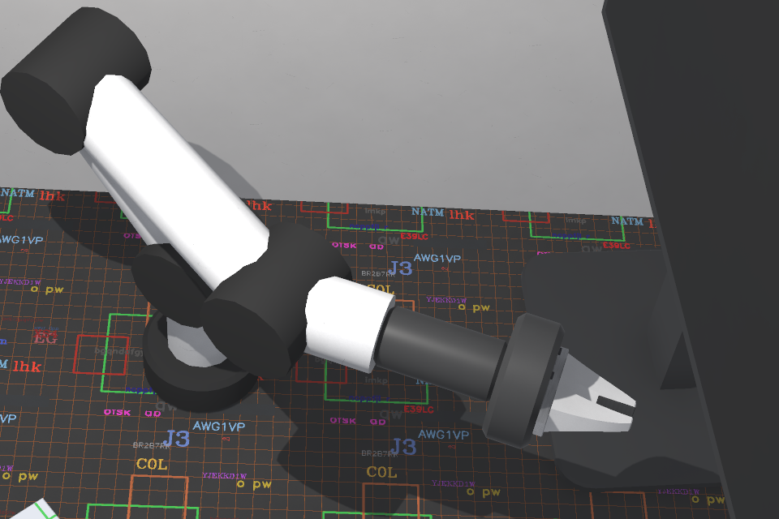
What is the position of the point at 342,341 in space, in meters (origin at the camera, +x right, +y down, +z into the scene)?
(-0.029, 0.051, 1.024)

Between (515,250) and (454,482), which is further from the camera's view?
(515,250)

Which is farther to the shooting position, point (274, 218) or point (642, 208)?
point (642, 208)

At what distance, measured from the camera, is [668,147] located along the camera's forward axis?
1210mm

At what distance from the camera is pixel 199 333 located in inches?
47.14

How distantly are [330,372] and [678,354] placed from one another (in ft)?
0.865

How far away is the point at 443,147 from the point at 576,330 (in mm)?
309

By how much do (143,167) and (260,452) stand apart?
273 mm

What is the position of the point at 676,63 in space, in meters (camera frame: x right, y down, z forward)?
(0.204, -0.139, 1.185)

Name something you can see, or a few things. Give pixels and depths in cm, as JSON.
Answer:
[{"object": "monitor", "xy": [712, 256], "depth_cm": 111.9}]

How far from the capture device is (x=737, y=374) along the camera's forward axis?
3.529ft

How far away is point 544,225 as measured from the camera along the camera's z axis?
138.8 cm

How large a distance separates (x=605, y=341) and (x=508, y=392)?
0.327 m

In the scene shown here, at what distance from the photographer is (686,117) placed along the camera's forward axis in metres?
1.165

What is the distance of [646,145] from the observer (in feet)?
4.153

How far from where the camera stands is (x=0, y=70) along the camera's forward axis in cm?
147.0

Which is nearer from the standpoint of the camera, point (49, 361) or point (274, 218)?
point (49, 361)

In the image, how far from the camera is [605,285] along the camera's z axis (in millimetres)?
1341
